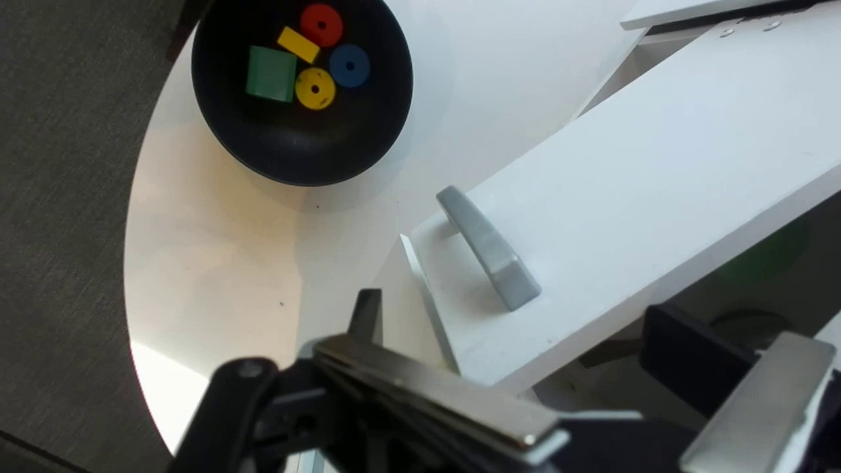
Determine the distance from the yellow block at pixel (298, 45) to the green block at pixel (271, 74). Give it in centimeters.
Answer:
The real-world distance between the yellow block at pixel (298, 45) and the green block at pixel (271, 74) is approximately 3.4 centimeters.
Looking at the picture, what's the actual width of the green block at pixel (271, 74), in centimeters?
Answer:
From the image, the width of the green block at pixel (271, 74) is estimated at 3.8 centimeters.
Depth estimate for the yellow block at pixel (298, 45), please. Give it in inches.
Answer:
The camera is separated from the yellow block at pixel (298, 45) by 15.7 inches.
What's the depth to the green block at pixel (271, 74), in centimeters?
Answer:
The camera sees the green block at pixel (271, 74) at a depth of 40.2 centimeters.
